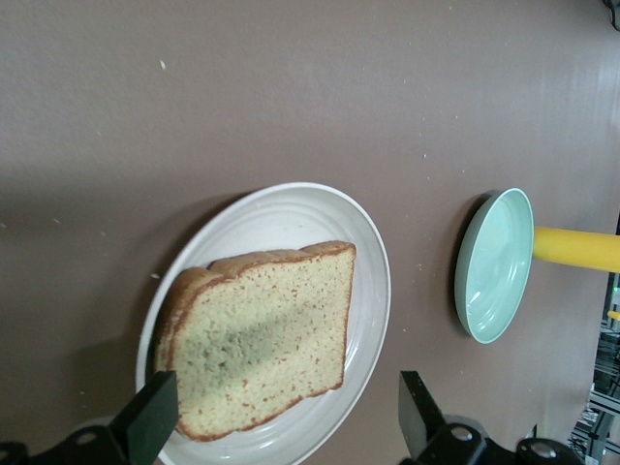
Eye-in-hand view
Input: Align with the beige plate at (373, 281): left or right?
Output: My answer: right.
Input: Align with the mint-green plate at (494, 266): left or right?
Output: My answer: right.
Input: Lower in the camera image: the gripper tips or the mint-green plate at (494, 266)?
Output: The gripper tips are lower in the camera image.
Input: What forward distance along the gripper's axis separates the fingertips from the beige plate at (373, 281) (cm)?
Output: 14.5 centimetres or so.
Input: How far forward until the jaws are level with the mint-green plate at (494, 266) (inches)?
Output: About 13.7 inches, forward only.
